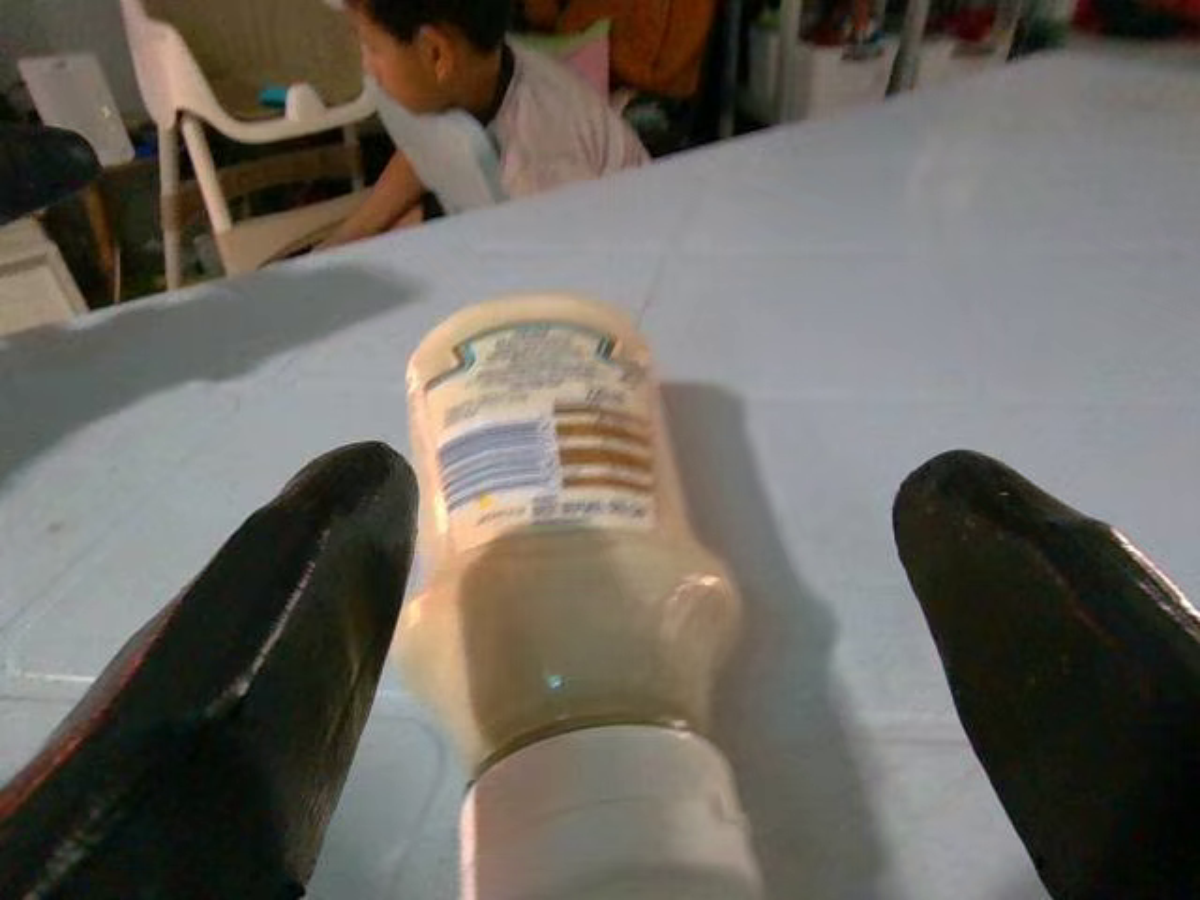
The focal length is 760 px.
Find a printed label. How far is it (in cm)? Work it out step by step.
Location: (539, 411)
Edges: (437, 441), (650, 418)
Span in the image = √((650 - 437)² + (441 - 418)²) = 214 px
Physical span ≈ 4.6 cm
Depth = focal length × physical span / span in the image = 760 × 4.6 / 214 = 16.3 cm
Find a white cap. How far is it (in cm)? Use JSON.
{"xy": [619, 810], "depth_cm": 9.6}
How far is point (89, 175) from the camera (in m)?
0.185
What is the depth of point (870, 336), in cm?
25.7
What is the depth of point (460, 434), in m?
0.155
